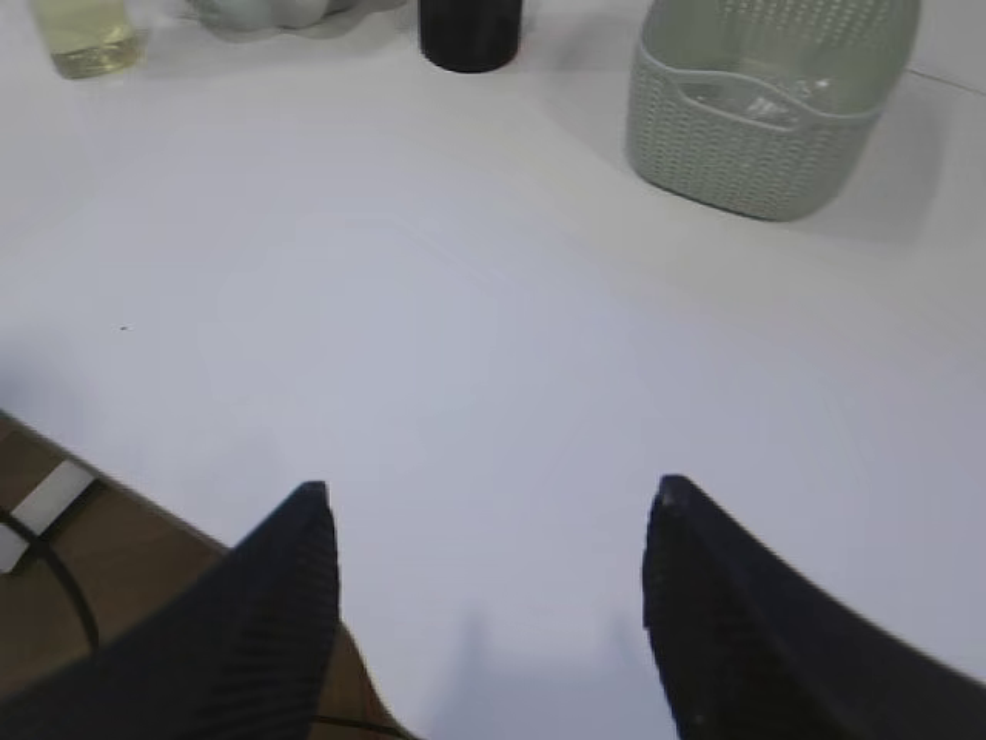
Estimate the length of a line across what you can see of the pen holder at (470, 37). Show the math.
Real size ≈ 7.7 cm
Opposite edges: (419, 37), (521, 37)
Apparent size = 521 - 419 = 102 px
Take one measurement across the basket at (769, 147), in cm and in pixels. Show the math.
Real size ≈ 14.3 cm
Opposite edges: (627, 111), (882, 111)
Apparent size = 882 - 627 = 255 px
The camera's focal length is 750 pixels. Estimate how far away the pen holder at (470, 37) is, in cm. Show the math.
Distance from the camera = focal length × real size / apparent size = 750 × 7.7 / 102 = 56.6 cm
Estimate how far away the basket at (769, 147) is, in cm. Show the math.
Distance from the camera = focal length × real size / apparent size = 750 × 14.3 / 255 = 42.1 cm
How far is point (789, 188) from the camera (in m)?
0.462
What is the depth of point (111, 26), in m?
0.542
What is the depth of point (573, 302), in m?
0.444
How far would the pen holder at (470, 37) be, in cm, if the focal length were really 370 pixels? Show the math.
Distance from the camera = focal length × real size / apparent size = 370 × 7.7 / 102 = 27.9 cm
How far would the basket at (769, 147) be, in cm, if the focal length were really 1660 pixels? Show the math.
Distance from the camera = focal length × real size / apparent size = 1660 × 14.3 / 255 = 93.1 cm
